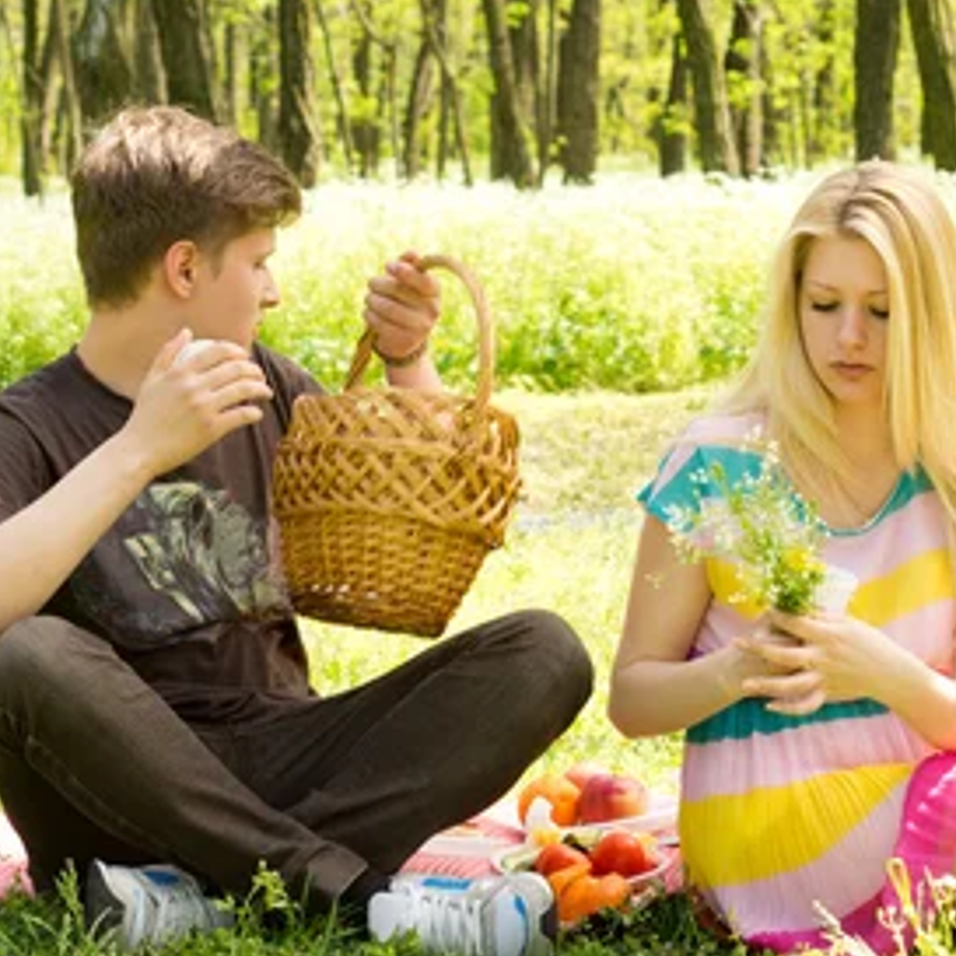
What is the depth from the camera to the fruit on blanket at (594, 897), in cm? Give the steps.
Edge pixels: (556, 916), (633, 883)
True size across the view: about 14.6 cm
Size in pixels = sqrt((633 - 556)^2 + (916 - 883)^2) = 84 px
Focal length: about 2470 px
Distance from the camera = focal length * true size / size in pixels = 2470 * 14.6 / 84 = 429.3 cm
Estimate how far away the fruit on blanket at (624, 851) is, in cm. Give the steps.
Edge pixels: (590, 850), (660, 862)
True size across the view: about 12.9 cm
Size in pixels = sqrt((660 - 590)^2 + (862 - 850)^2) = 71 px
Distance from the camera = focal length * true size / size in pixels = 2470 * 12.9 / 71 = 448.8 cm
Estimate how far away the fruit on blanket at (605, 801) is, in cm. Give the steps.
Edge pixels: (575, 800), (648, 799)
True size across the view: about 14.9 cm
Size in pixels = sqrt((648 - 575)^2 + (800 - 799)^2) = 73 px
Distance from the camera = focal length * true size / size in pixels = 2470 * 14.9 / 73 = 504.2 cm
